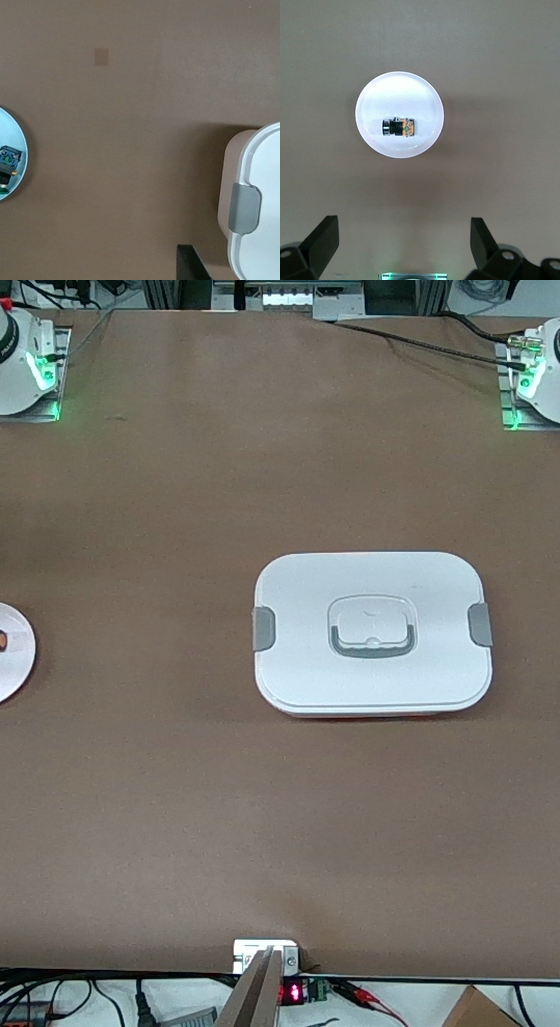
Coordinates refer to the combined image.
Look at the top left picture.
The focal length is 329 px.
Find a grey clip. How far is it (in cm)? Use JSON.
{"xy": [246, 209], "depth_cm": 42.9}
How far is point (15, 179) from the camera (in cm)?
57.2
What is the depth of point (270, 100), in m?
0.568
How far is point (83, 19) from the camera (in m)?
0.561
